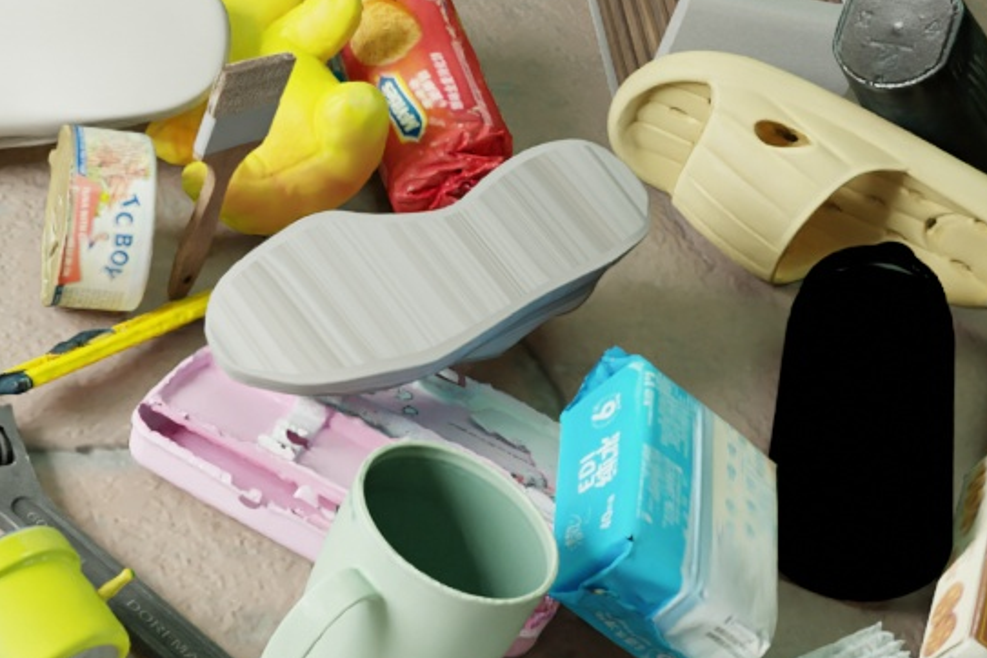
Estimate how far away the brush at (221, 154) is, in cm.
77.5
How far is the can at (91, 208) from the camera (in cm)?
78.3
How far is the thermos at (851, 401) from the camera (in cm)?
83.3
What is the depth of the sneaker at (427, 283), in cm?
78.8
